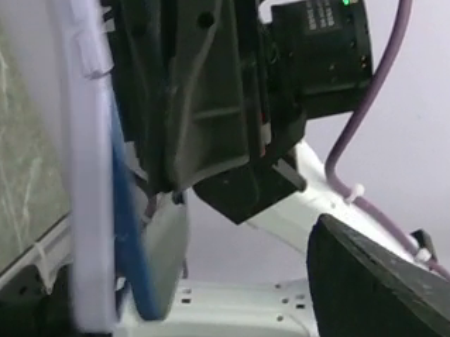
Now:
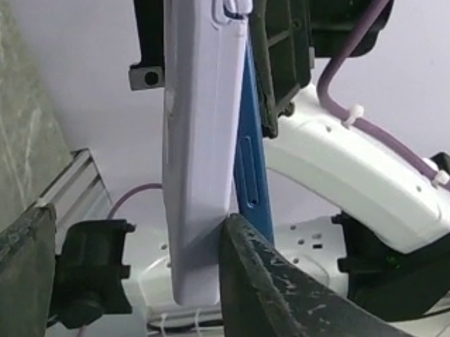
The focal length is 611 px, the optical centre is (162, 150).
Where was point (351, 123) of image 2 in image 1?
moved
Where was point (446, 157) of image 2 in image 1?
moved
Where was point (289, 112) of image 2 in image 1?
moved
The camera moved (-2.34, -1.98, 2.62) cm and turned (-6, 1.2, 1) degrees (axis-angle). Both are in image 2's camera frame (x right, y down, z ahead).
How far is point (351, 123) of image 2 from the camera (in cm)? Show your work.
Match in image 1: it moved, so can't triangulate
Depth ≈ 42.2 cm
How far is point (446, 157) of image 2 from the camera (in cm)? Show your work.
Match in image 1: it moved, so can't triangulate
Depth ≈ 49.1 cm
